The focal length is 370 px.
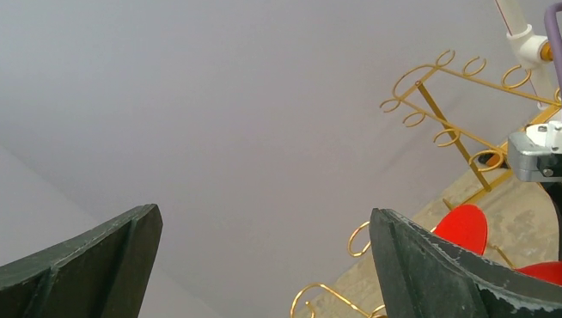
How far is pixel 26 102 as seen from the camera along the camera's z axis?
594 millimetres

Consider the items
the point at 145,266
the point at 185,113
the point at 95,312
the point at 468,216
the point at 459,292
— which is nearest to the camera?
the point at 459,292

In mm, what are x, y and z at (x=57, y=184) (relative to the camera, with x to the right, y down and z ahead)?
(-395, 44, 648)

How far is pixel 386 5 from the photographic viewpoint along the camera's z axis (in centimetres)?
67.1

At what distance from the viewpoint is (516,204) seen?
27.94 inches

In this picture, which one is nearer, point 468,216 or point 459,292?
point 459,292

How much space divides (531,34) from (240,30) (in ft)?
1.479

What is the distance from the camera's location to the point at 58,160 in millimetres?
635

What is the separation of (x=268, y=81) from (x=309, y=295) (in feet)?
1.670

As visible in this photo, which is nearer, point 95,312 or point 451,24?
point 95,312

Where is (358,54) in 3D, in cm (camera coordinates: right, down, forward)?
(14.7, -19.8, 69.2)

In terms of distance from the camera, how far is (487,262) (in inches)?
3.72

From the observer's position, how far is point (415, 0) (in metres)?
0.679

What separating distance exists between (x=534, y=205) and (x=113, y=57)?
80.0cm

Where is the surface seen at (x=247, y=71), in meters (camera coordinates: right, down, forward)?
(-0.059, -0.156, 0.658)

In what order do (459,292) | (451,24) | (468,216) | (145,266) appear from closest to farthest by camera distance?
(459,292) → (145,266) → (468,216) → (451,24)

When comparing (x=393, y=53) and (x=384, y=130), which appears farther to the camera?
(x=384, y=130)

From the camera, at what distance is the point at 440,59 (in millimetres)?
732

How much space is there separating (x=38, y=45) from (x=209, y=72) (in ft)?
0.877

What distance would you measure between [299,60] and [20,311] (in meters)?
0.642

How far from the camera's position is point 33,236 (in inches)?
21.07

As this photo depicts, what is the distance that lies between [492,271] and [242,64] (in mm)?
608

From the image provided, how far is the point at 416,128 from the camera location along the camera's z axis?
2.557 feet
